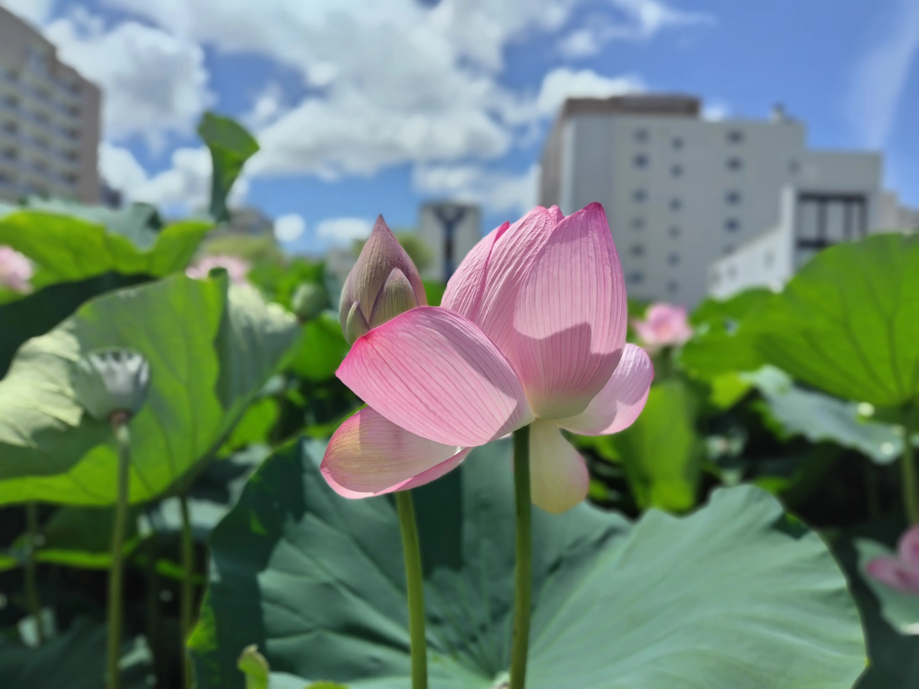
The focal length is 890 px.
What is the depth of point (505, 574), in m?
0.732
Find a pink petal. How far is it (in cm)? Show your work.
Pixel: (571, 317)
Edge pixels: (552, 418), (589, 205)
Size in pixels = √((589 − 552)² + (418 − 205)²) = 216 px
Real size ≈ 11.4 cm
Depth = focal length × real size / size in pixels = 890 × 11.4 / 216 = 47.0 cm
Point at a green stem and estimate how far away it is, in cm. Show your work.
Pixel: (33, 570)
Edge pixels: (29, 502), (39, 644)
Size in pixels = √((39 − 29)² + (644 − 502)²) = 142 px
Real size ≈ 15.6 cm
Depth = focal length × real size / size in pixels = 890 × 15.6 / 142 = 97.8 cm
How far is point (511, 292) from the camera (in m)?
0.477
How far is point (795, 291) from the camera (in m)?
1.129
